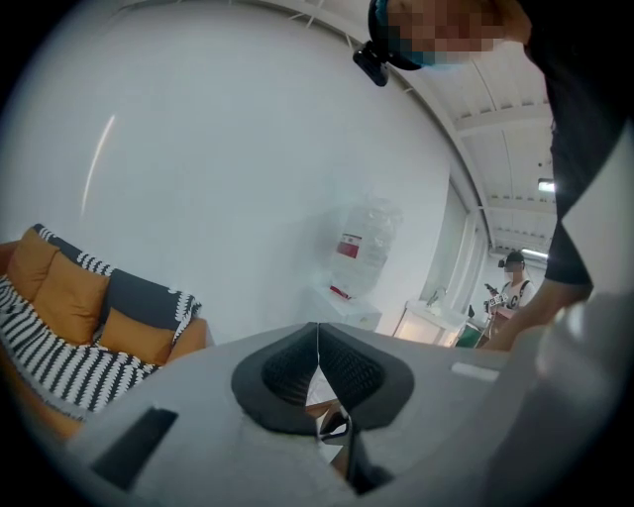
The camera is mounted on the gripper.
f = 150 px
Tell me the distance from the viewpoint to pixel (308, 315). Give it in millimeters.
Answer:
794
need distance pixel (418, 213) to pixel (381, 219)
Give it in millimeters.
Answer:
730
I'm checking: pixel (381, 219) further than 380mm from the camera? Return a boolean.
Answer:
True
